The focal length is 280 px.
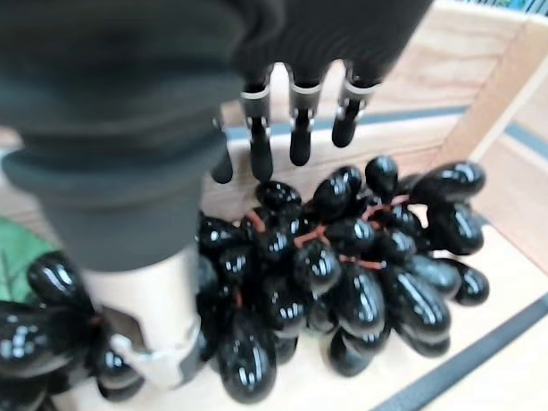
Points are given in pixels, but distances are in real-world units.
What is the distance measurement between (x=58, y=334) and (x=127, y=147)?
0.246 ft

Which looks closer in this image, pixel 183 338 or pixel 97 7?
pixel 97 7

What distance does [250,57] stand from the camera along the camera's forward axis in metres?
0.071

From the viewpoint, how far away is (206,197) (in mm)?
173

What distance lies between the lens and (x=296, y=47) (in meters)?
0.069

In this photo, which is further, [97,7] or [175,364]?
[175,364]

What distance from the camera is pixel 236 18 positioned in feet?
0.159

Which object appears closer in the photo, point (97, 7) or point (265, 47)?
point (97, 7)

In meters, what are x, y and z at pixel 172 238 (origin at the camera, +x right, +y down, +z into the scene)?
(-0.023, 0.008, 0.063)

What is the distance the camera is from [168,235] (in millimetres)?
62

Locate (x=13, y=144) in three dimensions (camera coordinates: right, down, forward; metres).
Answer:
(-0.094, -0.022, 0.097)

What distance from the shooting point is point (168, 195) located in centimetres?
5.6

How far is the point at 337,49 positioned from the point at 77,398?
167mm

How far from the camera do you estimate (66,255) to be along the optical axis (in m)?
0.060

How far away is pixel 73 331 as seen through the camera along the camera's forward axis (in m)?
0.090

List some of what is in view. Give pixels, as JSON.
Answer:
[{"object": "grapes", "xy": [347, 257]}]

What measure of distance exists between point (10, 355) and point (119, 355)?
0.096ft
